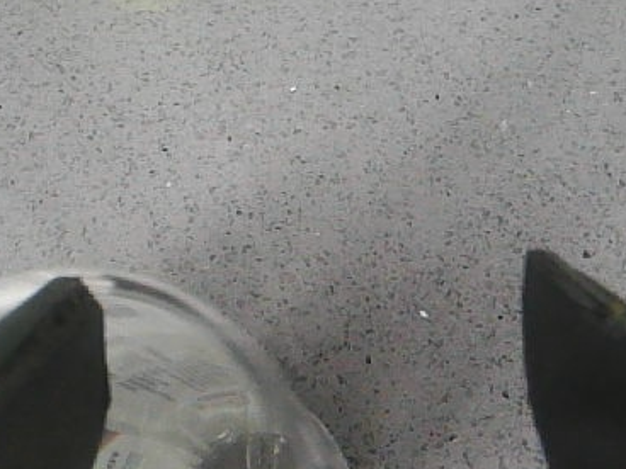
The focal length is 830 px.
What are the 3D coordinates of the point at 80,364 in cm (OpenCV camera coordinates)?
(-2.9, 1.6, 10.8)

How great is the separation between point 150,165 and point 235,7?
0.091m

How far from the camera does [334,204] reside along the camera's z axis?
1.185 feet

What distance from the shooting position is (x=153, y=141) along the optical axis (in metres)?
0.377

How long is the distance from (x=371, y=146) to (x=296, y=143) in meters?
0.034

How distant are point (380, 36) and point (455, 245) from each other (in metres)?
0.109

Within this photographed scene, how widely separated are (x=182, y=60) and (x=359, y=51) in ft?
0.277

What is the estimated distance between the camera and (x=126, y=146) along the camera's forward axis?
0.377 m

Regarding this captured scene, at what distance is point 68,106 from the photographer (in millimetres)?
386

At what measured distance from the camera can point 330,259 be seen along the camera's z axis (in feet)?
1.157

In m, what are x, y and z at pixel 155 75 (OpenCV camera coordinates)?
(-0.075, -0.075, 0.389)

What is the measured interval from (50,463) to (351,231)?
0.858ft

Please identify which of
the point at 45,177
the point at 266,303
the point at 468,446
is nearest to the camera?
the point at 468,446

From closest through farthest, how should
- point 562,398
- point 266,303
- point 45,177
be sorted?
point 562,398, point 266,303, point 45,177

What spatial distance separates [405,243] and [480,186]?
4.2 centimetres

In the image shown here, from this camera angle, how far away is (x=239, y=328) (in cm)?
34.3

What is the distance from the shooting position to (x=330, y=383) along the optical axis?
33.6cm

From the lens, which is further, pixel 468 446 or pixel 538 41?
pixel 538 41

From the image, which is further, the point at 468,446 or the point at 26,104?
the point at 26,104

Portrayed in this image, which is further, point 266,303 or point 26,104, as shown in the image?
point 26,104

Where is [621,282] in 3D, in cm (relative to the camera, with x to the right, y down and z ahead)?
(12.4, 1.9, 34.1)

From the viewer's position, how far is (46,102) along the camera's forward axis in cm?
38.7

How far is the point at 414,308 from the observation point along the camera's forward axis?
1.127 ft
